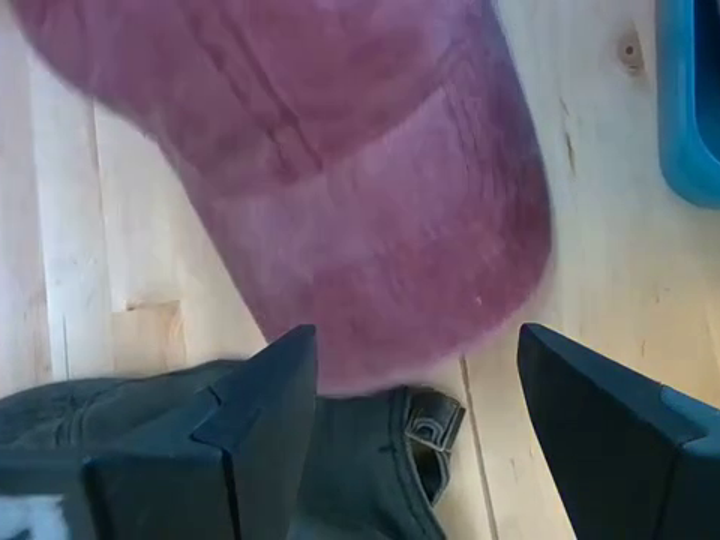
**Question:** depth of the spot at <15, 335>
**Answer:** 0.283 m

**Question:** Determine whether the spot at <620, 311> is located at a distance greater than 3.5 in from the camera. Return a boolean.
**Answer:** True

